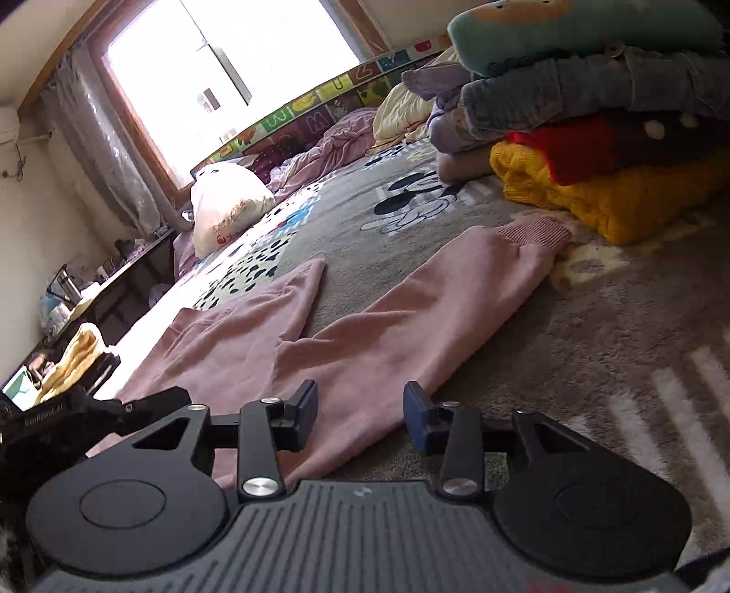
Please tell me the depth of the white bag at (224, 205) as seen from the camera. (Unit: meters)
1.193 meters
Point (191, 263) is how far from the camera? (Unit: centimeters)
133.9 centimeters
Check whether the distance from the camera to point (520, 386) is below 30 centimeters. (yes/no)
Yes
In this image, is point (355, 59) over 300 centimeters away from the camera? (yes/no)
No
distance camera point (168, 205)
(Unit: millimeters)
1833 millimeters
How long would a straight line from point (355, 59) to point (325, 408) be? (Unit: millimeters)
1946 millimeters
